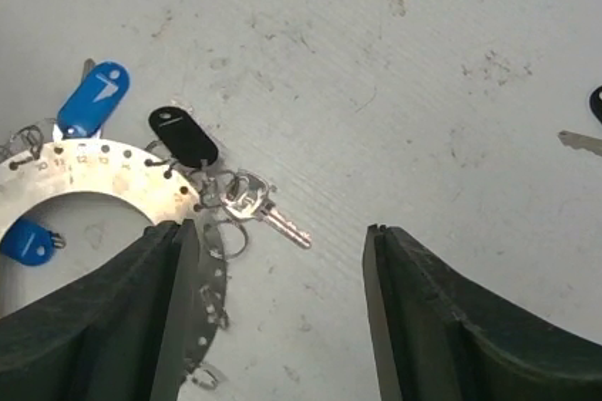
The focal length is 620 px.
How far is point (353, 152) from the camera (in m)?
0.327
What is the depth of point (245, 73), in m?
0.339
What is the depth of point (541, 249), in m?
0.313
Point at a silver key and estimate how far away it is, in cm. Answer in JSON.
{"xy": [246, 195], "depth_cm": 32.2}
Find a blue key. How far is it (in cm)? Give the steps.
Location: (91, 103)
Endpoints: (65, 136), (121, 66)
Span in pixels = sqrt((121 - 65)^2 + (136 - 66)^2) = 90 px
True span ≈ 4.9 cm
Distance from the camera = focal length * true span / span in pixels = 620 * 4.9 / 90 = 33.8 cm
